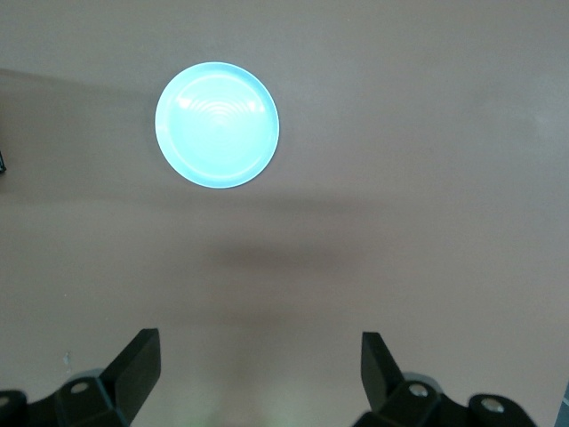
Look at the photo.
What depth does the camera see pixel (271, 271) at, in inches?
Maybe 23.6 in.

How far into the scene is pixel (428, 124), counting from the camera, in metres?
Maybe 0.560 m.

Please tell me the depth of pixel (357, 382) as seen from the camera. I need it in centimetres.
I'd say 66.4 cm.

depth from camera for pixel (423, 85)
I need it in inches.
It's roughly 21.5 in from the lens.

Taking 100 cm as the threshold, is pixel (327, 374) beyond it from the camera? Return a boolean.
false

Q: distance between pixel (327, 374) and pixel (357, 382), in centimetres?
Somewhere around 6.4 cm.

